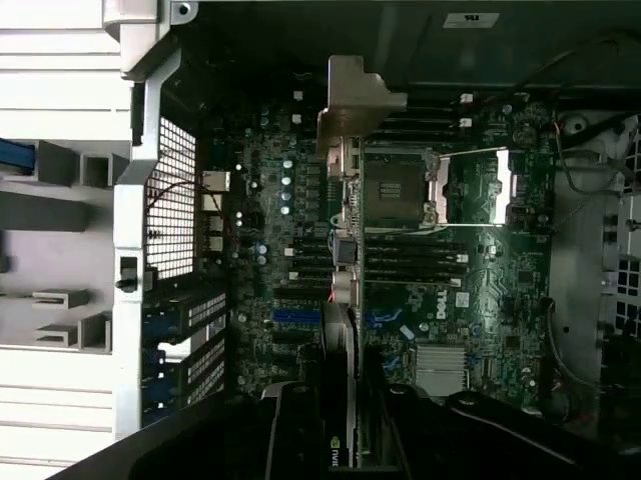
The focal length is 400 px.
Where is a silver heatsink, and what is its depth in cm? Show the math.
Location: (439, 362)
Endpoints: (440, 345), (440, 396)
Size in pixels = 396 - 345 = 51 px
Physical size ~ 4.6 cm
Distance = focal length * physical size / size in pixels = 400 * 4.6 / 51 = 36.1 cm
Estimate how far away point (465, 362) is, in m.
0.348
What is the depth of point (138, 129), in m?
0.229
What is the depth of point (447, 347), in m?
0.346
